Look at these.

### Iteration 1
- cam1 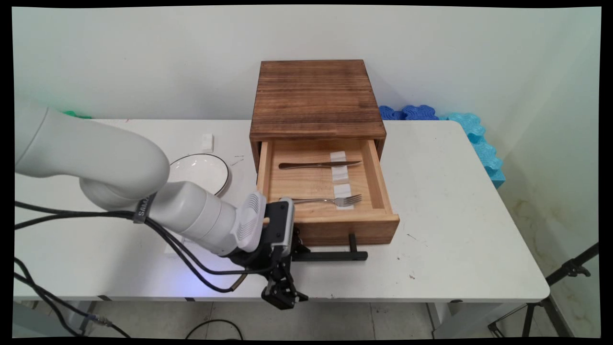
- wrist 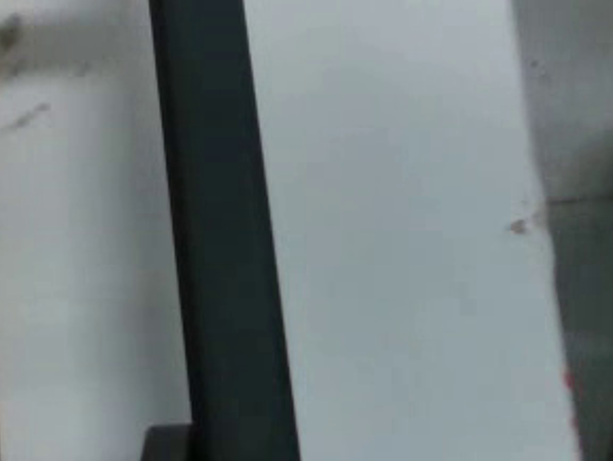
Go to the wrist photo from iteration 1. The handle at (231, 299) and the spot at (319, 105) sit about 97 mm from each other.
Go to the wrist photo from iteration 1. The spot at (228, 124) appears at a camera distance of 184 mm.

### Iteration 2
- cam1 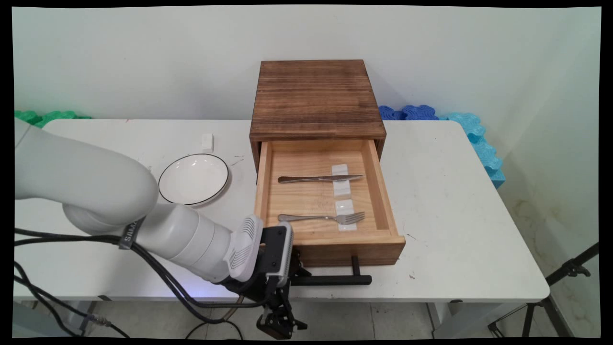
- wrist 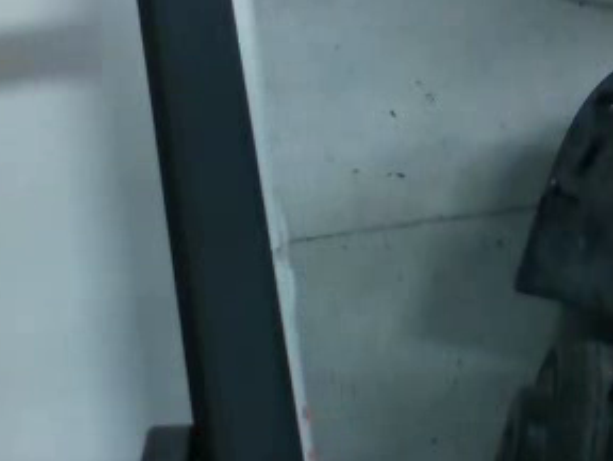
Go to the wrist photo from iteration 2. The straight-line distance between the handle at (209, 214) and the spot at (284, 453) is 36 mm.
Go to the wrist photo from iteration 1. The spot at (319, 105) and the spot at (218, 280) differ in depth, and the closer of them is the spot at (218, 280).
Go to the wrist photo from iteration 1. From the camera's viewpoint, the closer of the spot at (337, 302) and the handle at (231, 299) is the handle at (231, 299).
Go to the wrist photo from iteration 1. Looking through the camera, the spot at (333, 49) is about 268 mm away.
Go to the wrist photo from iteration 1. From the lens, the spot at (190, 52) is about 188 mm away.
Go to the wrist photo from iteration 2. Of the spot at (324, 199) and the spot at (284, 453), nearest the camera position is the spot at (284, 453).
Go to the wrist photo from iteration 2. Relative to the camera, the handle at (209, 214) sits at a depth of 183 mm.
